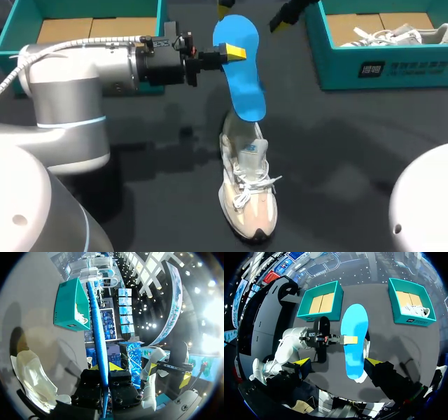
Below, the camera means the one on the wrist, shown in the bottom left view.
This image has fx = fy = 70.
Point (x=131, y=284) appears at a camera distance of 5.96 m.
The camera depth at point (x=77, y=377) is 0.51 m.
Relative to the camera, point (x=162, y=302) sits at a depth of 3.46 m.
The depth of point (x=118, y=320) is 6.36 m.
From where the picture was taken, point (x=63, y=300) is about 0.32 m away.
The direct distance between point (x=118, y=320) and point (x=162, y=302) works out to 3.94 m.
